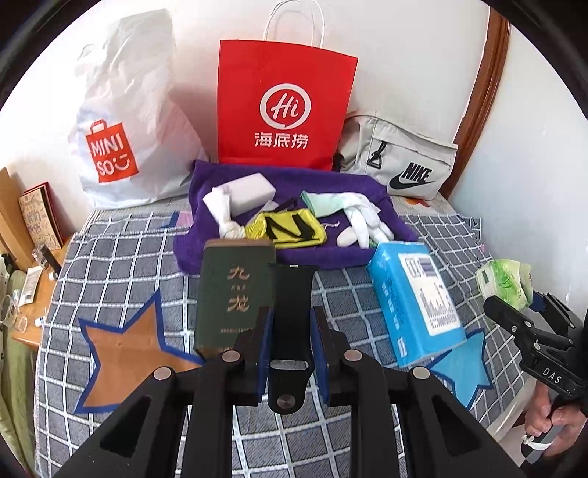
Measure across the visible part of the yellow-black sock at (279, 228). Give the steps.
True span ~ 10.7 cm
Opposite edges: (245, 231), (323, 226)
Apparent span = sqrt((323 - 245)**2 + (231 - 226)**2) = 78 px
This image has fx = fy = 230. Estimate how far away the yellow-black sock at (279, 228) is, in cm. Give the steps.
Distance from the camera = focal length * true span / apparent span = 230 * 10.7 / 78 = 31.6 cm
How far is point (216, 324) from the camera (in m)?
0.177
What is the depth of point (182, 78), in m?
0.307
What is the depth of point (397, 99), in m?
0.430
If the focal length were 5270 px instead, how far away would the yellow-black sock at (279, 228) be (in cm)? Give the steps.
Distance from the camera = focal length * true span / apparent span = 5270 * 10.7 / 78 = 722.9 cm
